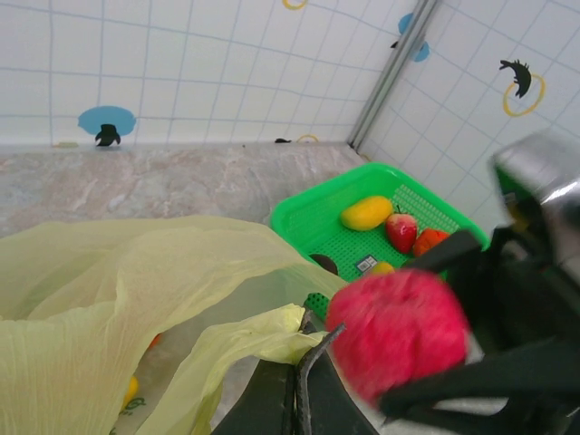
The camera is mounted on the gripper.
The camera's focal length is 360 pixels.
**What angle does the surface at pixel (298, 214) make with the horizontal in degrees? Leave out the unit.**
73

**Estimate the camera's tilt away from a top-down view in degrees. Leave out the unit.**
53

